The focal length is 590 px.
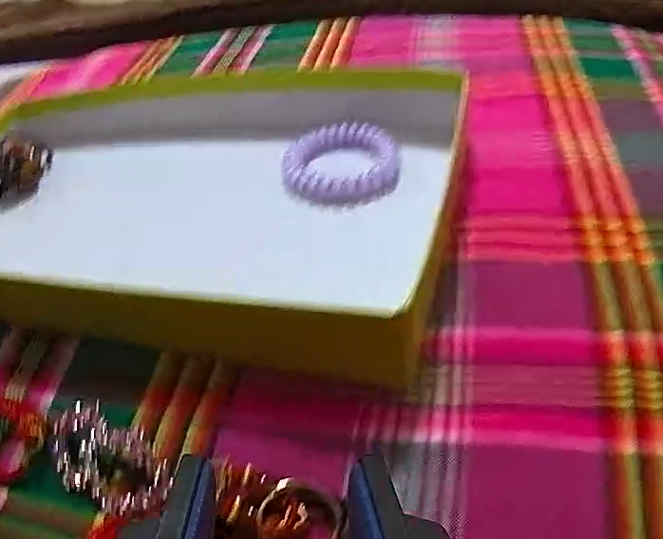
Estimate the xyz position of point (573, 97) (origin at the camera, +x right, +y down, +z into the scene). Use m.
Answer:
(0.128, -0.092, 0.281)

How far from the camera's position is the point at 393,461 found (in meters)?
0.151

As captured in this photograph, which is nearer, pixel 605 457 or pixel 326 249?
pixel 605 457

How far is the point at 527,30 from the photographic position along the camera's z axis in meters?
0.351

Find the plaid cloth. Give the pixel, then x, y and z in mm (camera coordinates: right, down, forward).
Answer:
(614,355), at (88, 24, 165)

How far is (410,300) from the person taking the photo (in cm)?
14.8

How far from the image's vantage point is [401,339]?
15.0 centimetres

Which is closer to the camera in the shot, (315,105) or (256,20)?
(315,105)

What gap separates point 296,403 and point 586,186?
0.150m

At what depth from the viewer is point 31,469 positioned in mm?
162

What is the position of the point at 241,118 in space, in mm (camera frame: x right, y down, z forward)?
(-45, -78, 291)

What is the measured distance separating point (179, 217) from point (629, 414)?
0.191 meters

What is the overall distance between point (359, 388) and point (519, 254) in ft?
0.258

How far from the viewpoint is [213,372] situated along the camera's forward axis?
183 mm

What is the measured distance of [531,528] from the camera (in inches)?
5.17

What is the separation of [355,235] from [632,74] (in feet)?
0.684

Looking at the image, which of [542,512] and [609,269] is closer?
[542,512]

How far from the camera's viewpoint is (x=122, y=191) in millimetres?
272
